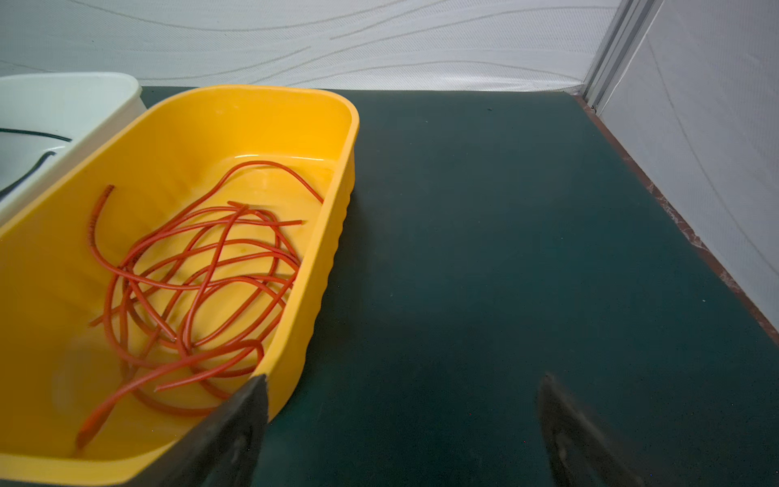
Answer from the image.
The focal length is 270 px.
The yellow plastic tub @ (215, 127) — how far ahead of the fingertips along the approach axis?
20.3 centimetres
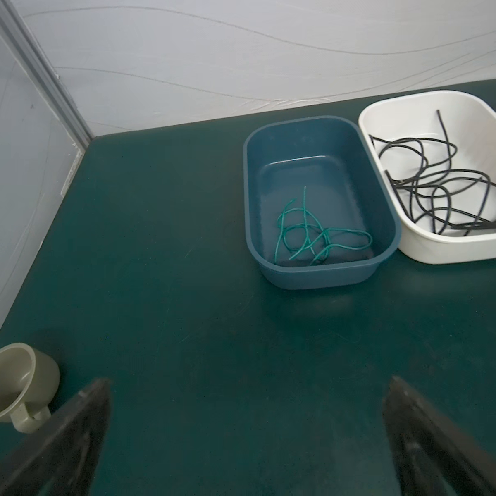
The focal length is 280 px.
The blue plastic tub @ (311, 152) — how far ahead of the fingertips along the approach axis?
39.5 centimetres
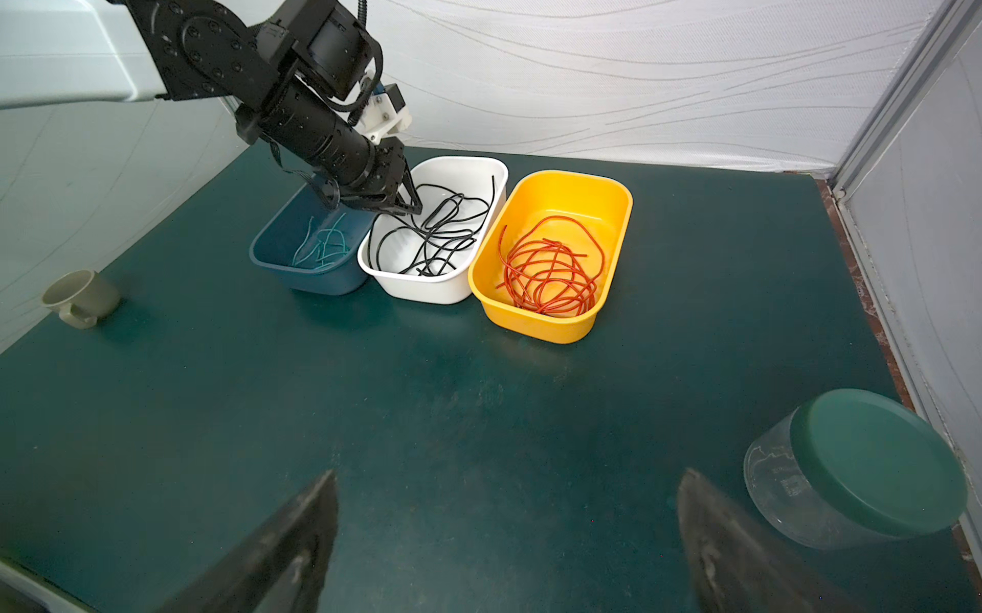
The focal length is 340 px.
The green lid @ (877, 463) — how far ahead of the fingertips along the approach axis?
8.3 centimetres
